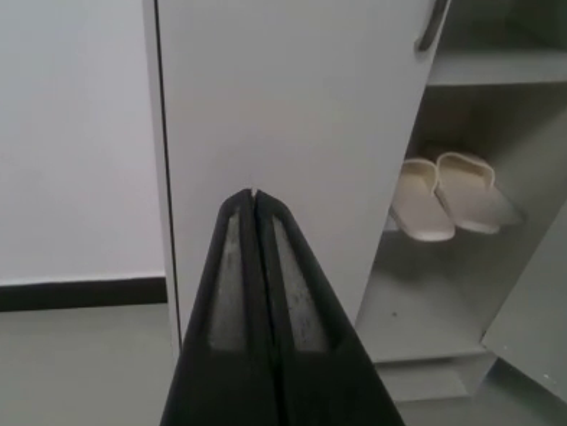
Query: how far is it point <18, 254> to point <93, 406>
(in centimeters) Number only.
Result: 28.8
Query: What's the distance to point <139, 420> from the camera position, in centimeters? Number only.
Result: 70.8
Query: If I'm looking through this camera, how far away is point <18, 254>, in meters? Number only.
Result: 0.756
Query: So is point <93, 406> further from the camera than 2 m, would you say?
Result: nope
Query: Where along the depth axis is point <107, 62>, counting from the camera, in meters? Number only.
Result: 0.604
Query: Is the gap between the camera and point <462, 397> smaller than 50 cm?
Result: nope
